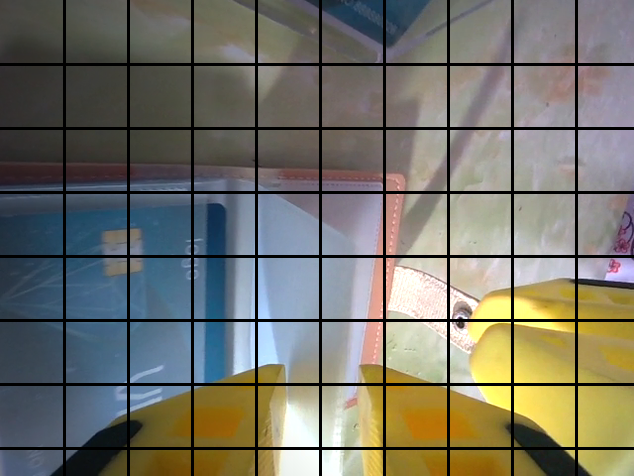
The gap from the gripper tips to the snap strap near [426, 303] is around 9 cm.
